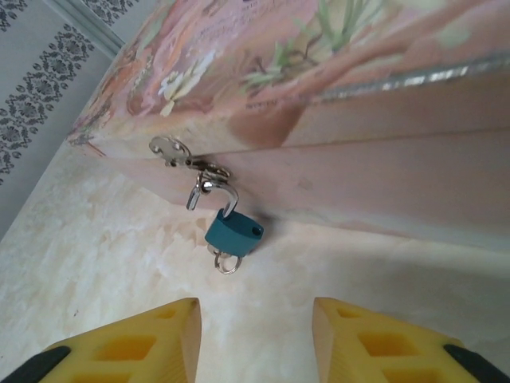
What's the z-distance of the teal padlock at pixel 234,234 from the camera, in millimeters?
~153 mm.
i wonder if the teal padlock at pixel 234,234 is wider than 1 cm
Yes.
